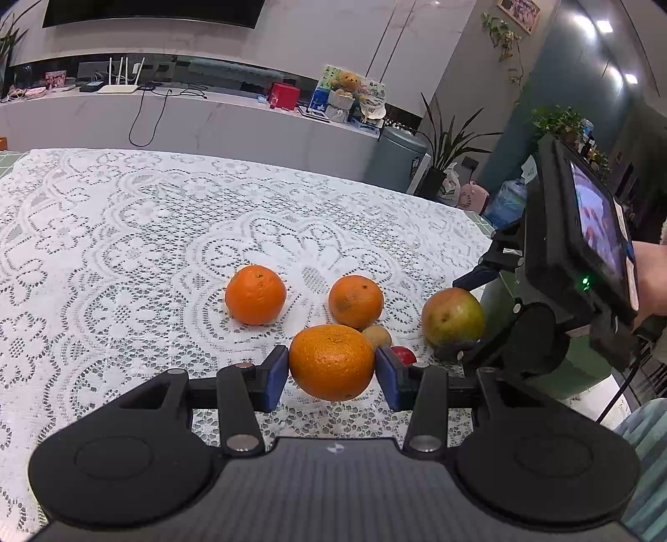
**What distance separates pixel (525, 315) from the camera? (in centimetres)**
I'd say 17.7 cm.

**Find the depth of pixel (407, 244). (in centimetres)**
Pixel (407, 244) sits about 43.9 cm away.

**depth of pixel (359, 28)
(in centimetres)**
132.4 cm, roughly.

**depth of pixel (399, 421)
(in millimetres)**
Roughly 214 mm.

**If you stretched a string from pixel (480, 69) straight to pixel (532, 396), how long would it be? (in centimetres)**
Around 237.0 cm, point to point.

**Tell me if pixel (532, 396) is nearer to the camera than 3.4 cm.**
No.

